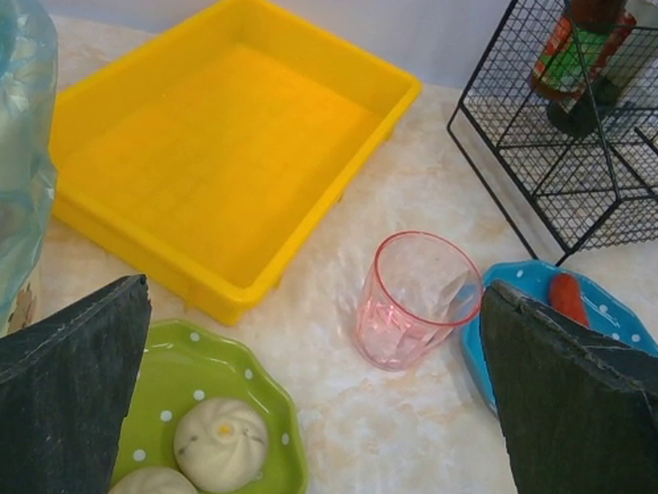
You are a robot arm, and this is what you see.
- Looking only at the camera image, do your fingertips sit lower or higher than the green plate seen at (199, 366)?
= higher
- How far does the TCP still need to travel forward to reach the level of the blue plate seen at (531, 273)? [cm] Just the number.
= 23.1
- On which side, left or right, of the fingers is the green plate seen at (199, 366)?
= left
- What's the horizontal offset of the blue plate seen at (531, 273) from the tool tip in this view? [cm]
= right 21.2
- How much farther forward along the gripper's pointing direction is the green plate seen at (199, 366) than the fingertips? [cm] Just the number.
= 10.3
